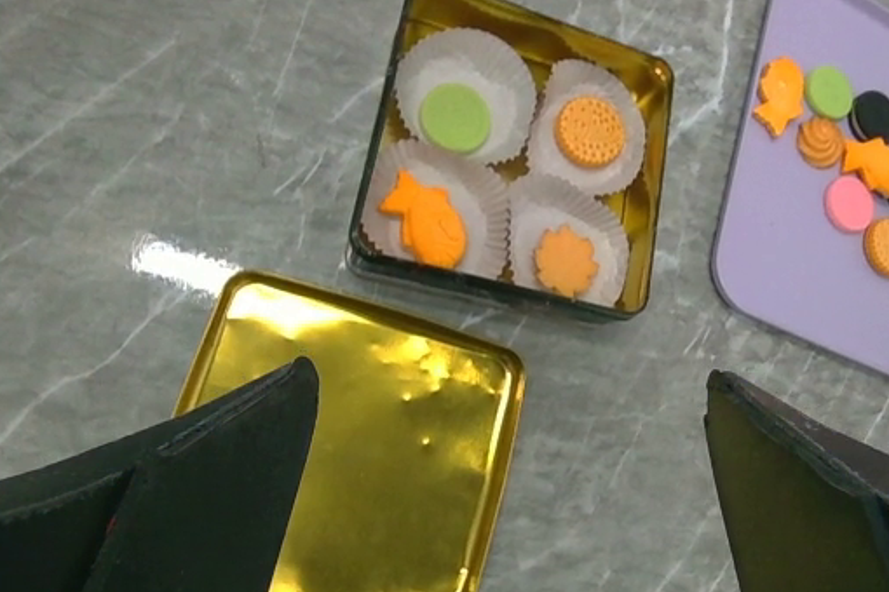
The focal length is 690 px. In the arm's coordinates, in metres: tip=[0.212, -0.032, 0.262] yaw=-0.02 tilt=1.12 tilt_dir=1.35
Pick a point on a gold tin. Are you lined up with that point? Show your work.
Gold tin: pixel (652, 80)
Where the gripper would land if it went straight down: (358, 416)
Offset right in the image ~ 0.164 m
Offset up in the image ~ 0.213 m
Image right, in the arm's axes = (cos(yaw), sin(yaw)) = (cos(-0.02), sin(-0.02)) = (1.000, -0.020)
Image up, in the arm's axes = (-sin(yaw), cos(yaw)) = (0.020, 1.000)
Move = offset right * image right + offset up * image up = 0.164 * (1.000, -0.020) + 0.213 * (0.020, 1.000) = (0.168, 0.210) m
Target = tip + move = (0.212, -0.032) + (0.168, 0.210) = (0.380, 0.178) m
Distance to move = sqrt(0.168**2 + 0.210**2) = 0.269 m
Lined up (within 0.02 m)? 0.269 >= 0.02, so no
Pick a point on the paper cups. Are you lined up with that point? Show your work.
Paper cups: pixel (478, 86)
Where the gripper would land if it went straight down: (358, 416)
Offset right in the image ~ 0.057 m
Offset up in the image ~ 0.201 m
Image right, in the arm's axes = (cos(yaw), sin(yaw)) = (cos(-0.02), sin(-0.02)) = (1.000, -0.020)
Image up, in the arm's axes = (-sin(yaw), cos(yaw)) = (0.020, 1.000)
Move = offset right * image right + offset up * image up = 0.057 * (1.000, -0.020) + 0.201 * (0.020, 1.000) = (0.061, 0.200) m
Target = tip + move = (0.212, -0.032) + (0.061, 0.200) = (0.273, 0.168) m
Distance to move = sqrt(0.061**2 + 0.200**2) = 0.209 m
Lined up (within 0.02 m)? 0.209 >= 0.02, so no
